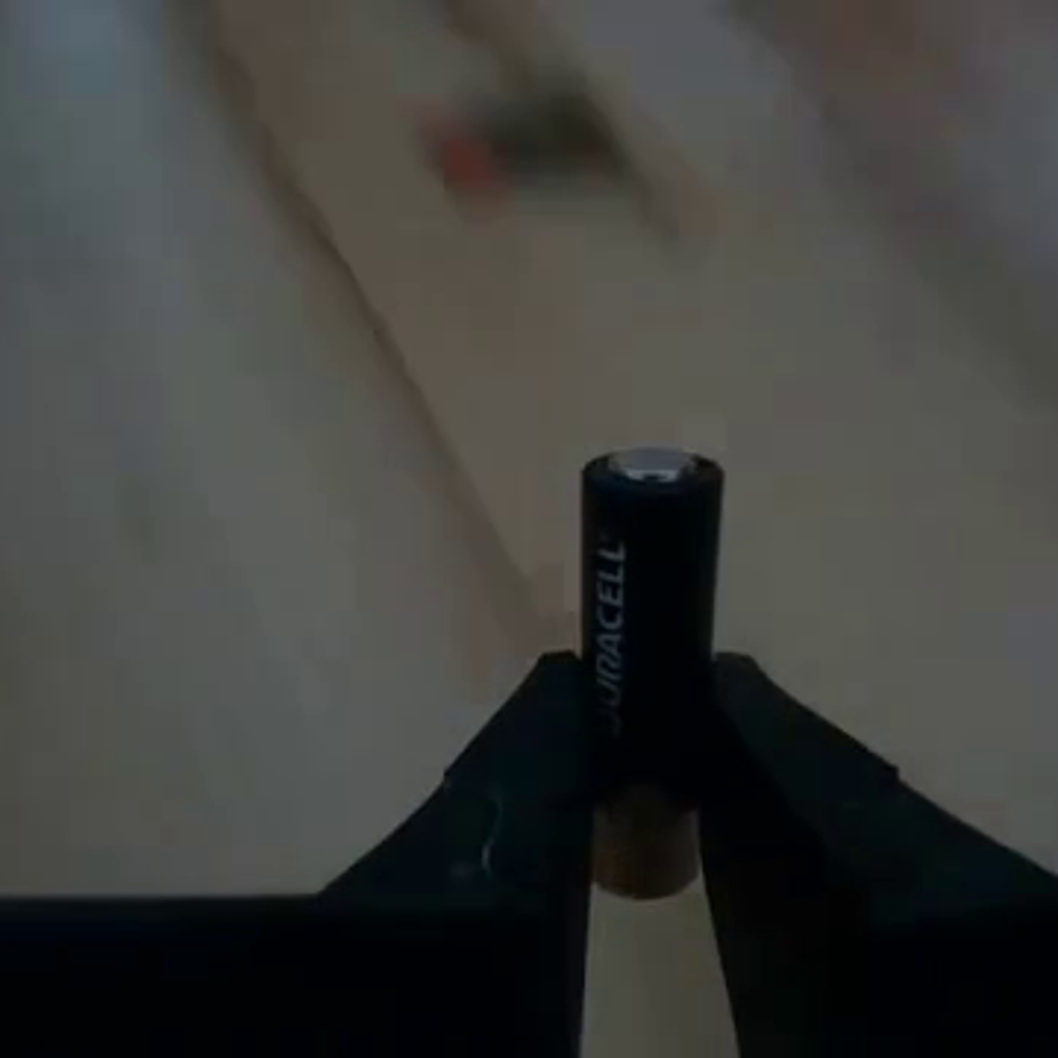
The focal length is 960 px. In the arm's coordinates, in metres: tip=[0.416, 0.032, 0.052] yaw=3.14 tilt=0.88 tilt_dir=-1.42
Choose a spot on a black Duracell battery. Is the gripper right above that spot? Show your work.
Black Duracell battery: at (648, 636)
Where the gripper would land: (639, 694)
Offset right in the picture ≈ 0.003 m
Offset up in the picture ≈ -0.001 m
Picture right, in the arm's axes = (cos(yaw), sin(yaw)) = (cos(3.14), sin(3.14)) = (-1.000, 0.002)
Picture up, in the arm's axes = (-sin(yaw), cos(yaw)) = (-0.002, -1.000)
Move = offset right × picture right + offset up × picture up = 0.003 × (-1.000, 0.002) + (-0.001) × (-0.002, -1.000) = (-0.003, 0.001) m
Target = tip + move = (0.416, 0.032) + (-0.003, 0.001) = (0.413, 0.033) m
Distance to move = √((-0.003)² + 0.001²) = 0.003 m
Lined up (within 0.02 m)? 0.003 < 0.02, so yes
